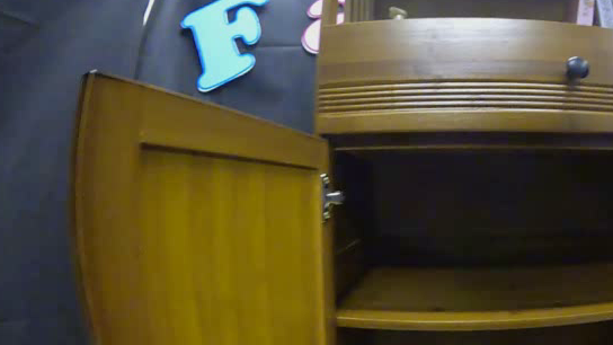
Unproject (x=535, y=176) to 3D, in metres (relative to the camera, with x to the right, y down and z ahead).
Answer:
(0.430, 0.002, 0.582)

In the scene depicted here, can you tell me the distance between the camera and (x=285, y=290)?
11.72 inches

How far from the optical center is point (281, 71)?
0.82 metres

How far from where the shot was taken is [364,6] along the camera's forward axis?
63.9cm

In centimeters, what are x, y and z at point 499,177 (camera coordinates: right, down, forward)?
(35.8, 0.7, 60.3)

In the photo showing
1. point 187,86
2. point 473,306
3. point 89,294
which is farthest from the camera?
point 187,86

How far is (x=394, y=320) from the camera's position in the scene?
32.8cm

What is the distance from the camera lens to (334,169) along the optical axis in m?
0.39

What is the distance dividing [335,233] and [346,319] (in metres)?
0.11

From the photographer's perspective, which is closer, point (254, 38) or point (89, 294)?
point (89, 294)

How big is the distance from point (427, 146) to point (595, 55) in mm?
229

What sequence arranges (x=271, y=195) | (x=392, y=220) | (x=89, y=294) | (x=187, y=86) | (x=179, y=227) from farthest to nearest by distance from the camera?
(x=187, y=86)
(x=392, y=220)
(x=271, y=195)
(x=179, y=227)
(x=89, y=294)

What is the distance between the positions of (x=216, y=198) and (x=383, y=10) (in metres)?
0.73

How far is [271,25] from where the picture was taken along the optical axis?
2.834 feet

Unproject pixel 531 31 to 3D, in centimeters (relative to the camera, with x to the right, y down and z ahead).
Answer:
(22.9, -18.0, 30.4)

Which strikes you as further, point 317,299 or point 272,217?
point 317,299

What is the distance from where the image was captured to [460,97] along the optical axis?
1.047 ft

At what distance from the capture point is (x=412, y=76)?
33.6 centimetres

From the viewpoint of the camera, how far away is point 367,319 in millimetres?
339

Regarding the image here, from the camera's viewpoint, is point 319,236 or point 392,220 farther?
point 392,220

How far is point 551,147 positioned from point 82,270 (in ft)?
1.26

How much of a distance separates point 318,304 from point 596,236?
23.26 inches

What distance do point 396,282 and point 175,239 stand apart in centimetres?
37.6
